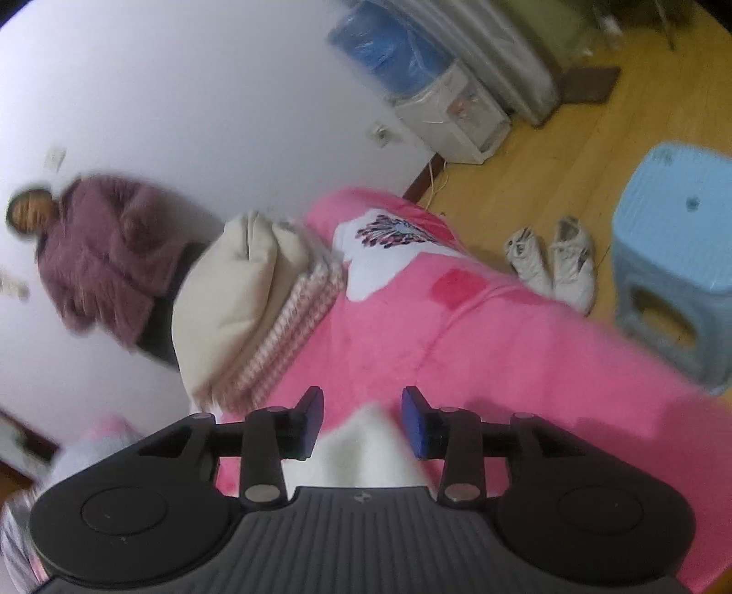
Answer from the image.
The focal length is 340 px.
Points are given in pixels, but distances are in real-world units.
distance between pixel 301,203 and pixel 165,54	32.7 inches
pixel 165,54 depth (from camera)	31.7 inches
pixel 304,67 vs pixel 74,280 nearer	Pixel 74,280
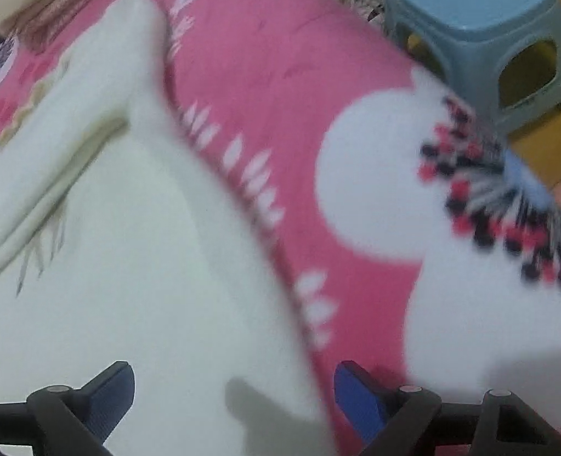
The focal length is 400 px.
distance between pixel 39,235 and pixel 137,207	5.5 inches
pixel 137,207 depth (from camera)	10.5 inches
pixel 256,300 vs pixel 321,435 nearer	Pixel 321,435
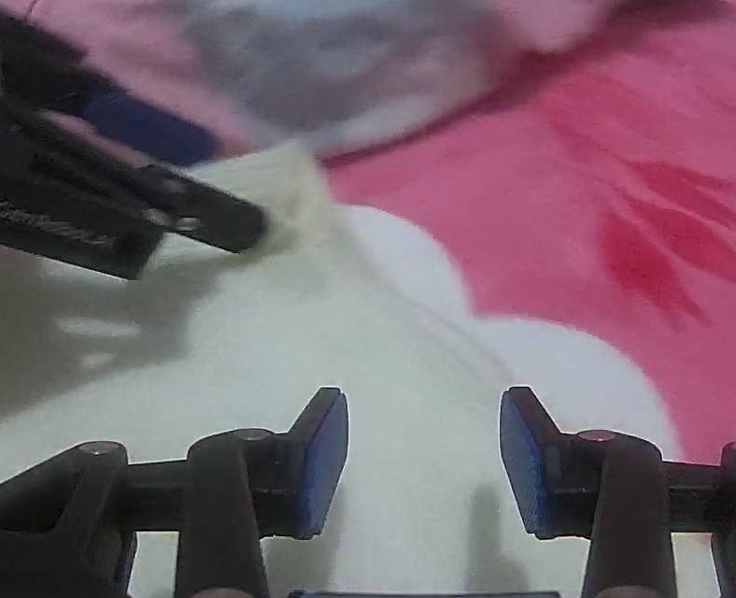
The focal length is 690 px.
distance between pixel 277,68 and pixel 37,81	4.7 inches
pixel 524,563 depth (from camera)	7.5 inches
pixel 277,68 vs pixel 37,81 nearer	Pixel 37,81
